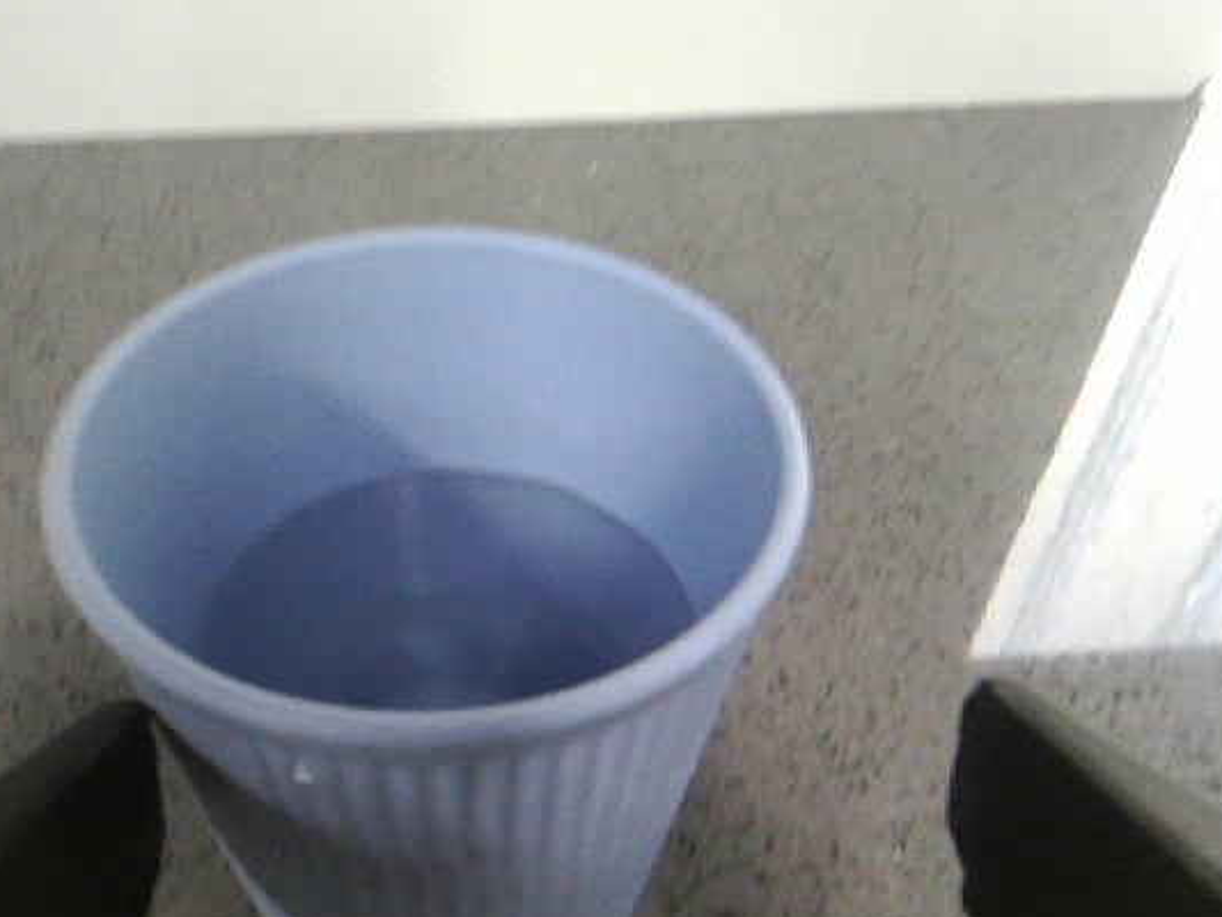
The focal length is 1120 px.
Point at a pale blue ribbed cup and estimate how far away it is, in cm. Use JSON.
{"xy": [436, 631], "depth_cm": 16.4}
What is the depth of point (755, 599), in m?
0.109
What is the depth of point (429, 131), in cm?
39.0
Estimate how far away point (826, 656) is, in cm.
23.9
